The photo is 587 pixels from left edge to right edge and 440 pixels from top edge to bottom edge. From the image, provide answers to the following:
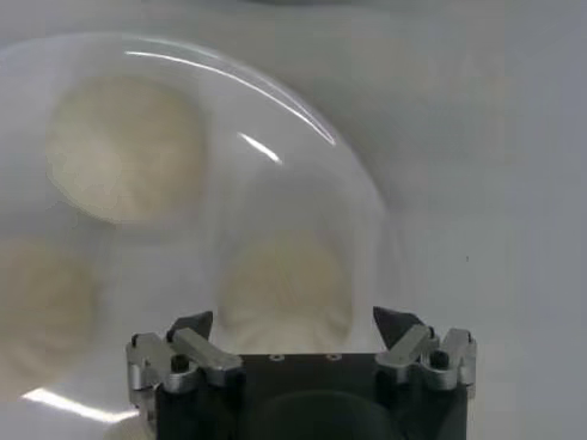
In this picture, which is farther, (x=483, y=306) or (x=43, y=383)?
(x=483, y=306)

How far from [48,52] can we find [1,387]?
0.177m

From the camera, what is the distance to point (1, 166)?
0.203m

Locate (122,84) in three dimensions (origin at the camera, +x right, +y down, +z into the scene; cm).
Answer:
(-9.4, -7.4, 21.2)

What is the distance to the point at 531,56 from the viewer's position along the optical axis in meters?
0.298

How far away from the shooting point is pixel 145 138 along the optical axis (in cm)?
21.7

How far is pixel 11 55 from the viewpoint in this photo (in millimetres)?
195

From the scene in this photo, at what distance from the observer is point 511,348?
10.93 inches

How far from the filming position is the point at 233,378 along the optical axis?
5.70 inches

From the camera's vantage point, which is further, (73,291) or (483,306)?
(483,306)

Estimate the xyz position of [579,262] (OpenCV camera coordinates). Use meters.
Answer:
(0.209, 0.031, 0.294)

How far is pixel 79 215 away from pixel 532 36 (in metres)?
0.337

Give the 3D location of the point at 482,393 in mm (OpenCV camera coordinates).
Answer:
(129, 119, 271)

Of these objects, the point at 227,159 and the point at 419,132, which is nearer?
the point at 227,159

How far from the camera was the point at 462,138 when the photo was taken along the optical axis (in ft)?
0.921

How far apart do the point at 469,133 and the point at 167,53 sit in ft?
0.677

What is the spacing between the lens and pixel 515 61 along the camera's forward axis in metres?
0.295

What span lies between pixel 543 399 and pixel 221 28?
0.335 m

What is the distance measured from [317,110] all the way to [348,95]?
25 millimetres

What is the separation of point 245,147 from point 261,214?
41mm

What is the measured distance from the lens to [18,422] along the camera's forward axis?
204 mm
